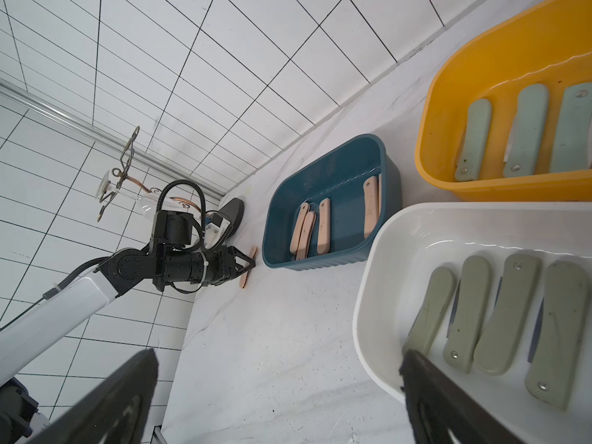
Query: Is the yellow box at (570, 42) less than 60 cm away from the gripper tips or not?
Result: yes
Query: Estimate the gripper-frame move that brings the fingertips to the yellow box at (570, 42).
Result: 26.7 cm right; 12.4 cm up; 21.3 cm forward
